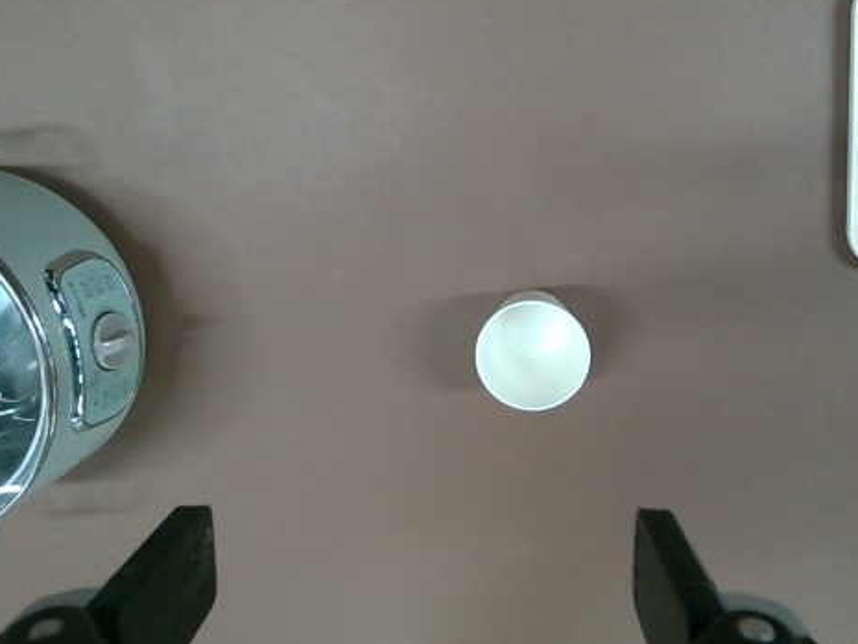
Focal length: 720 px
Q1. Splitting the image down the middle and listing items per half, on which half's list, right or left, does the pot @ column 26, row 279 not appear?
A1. right

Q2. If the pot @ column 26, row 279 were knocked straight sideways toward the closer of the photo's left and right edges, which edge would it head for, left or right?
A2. left

